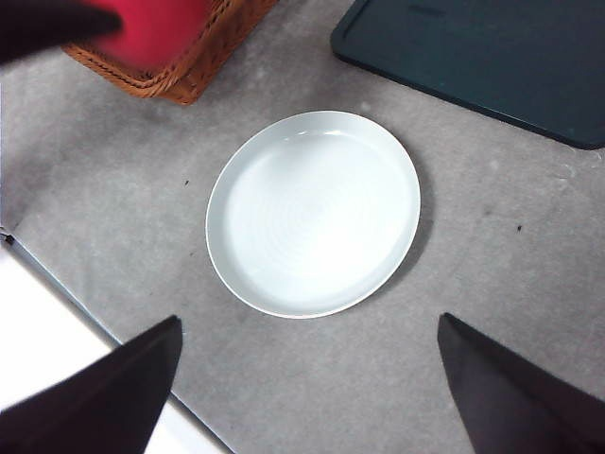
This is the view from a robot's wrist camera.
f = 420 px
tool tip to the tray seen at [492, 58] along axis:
29.2 centimetres
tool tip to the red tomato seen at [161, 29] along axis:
15.9 centimetres
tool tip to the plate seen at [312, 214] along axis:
24.2 centimetres
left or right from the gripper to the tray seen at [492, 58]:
Right
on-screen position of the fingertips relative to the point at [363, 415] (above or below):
Above
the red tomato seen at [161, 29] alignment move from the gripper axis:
8.4 centimetres left and 8.8 centimetres up
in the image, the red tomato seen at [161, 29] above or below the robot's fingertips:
Above
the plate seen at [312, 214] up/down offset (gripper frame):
5.2 centimetres down
